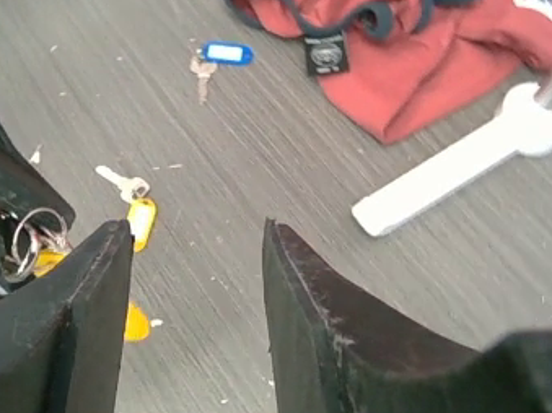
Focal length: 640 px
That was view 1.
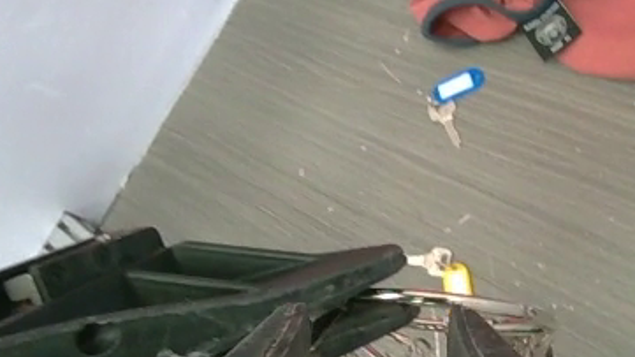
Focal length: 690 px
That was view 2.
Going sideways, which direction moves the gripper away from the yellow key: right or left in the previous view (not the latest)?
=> right
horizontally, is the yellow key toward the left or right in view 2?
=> right
